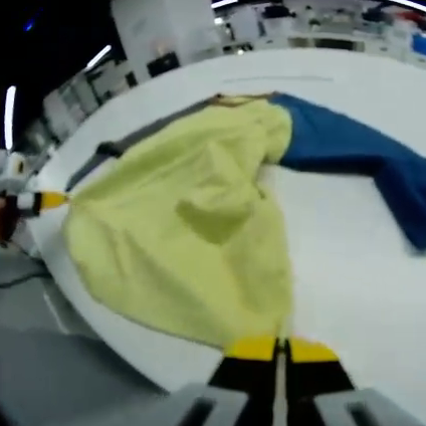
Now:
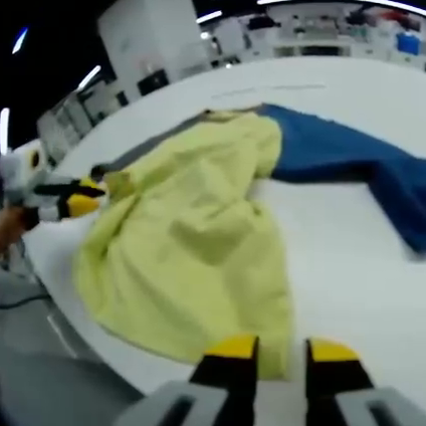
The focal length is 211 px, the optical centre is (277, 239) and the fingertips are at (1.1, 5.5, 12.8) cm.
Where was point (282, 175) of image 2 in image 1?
[290, 163]
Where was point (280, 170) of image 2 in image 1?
[289, 158]
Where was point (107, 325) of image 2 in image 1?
[106, 301]
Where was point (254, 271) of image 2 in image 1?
[257, 251]
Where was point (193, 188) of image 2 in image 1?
[200, 169]
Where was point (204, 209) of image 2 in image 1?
[210, 190]
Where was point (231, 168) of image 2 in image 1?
[240, 152]
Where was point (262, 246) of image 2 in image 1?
[266, 228]
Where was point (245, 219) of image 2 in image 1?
[251, 202]
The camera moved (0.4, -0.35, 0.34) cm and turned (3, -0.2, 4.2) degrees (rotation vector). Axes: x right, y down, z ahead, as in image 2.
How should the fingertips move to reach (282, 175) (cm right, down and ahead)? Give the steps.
Same point in image 1: (290, 163)
Lens distortion: small
Corrected for the turn = (290, 163) rotated by (-3, 0.2, -4.2) degrees = (285, 174)
Disparity in x = 285 - 282 = 3 px, too small to triangulate
Depth ≈ 20.7 cm
Right of the camera = (x - centre x) * depth / focal length = (282 - 277) * 20.7 / 211 = 0.5 cm
Down from the camera = (y - centre y) * depth / focal length = (175 - 239) * 20.7 / 211 = -6.3 cm
Offset = (right, down, depth) - fingertips = (0.5, -6.3, 20.7) - (1.1, 5.5, 12.8) = (-0.6, -11.8, 7.9) cm
Is that point where the fingertips would close? no
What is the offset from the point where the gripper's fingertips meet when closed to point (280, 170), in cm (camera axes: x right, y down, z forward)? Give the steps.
Same point in image 1: (289, 158)
Lens distortion: small
Corrected for the turn = (289, 158) rotated by (-3, 0.2, -4.2) degrees = (284, 170)
Disparity in x = 284 - 280 = 4 px, too small to triangulate
Depth ≈ 20.6 cm
Right of the camera ≈ 0.3 cm
Down from the camera ≈ -7.0 cm
Offset = (right, down, depth) - fingertips = (0.3, -7.0, 20.6) - (1.1, 5.5, 12.8) = (-0.8, -12.5, 7.8) cm
Is that point where the fingertips would close? no
